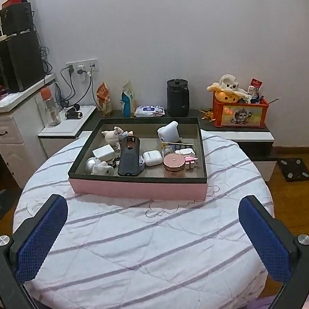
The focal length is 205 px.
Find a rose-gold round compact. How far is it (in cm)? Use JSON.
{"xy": [174, 165], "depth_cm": 39.7}
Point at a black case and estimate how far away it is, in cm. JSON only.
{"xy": [130, 161], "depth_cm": 43.8}
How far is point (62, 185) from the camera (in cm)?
43.9
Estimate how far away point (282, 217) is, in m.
1.018
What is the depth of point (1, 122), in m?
0.980
